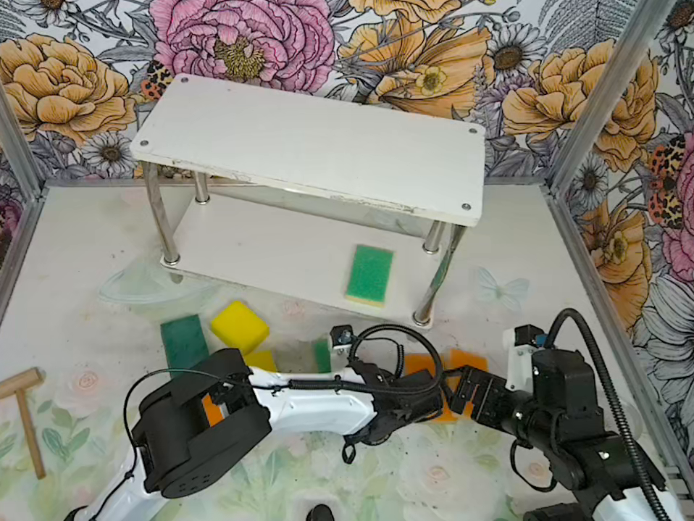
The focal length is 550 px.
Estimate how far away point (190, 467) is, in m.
0.498
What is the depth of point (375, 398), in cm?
64.2
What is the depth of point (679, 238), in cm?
92.0
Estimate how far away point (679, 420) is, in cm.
91.7
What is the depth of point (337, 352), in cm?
83.6
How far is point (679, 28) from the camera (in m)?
0.921
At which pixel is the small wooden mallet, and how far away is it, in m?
(4, 386), 0.914 m
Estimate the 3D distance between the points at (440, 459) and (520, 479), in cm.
18.1
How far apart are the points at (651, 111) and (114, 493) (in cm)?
106.1
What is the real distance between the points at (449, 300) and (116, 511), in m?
0.704
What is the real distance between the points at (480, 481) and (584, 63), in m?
0.801
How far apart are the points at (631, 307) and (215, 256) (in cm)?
79.2
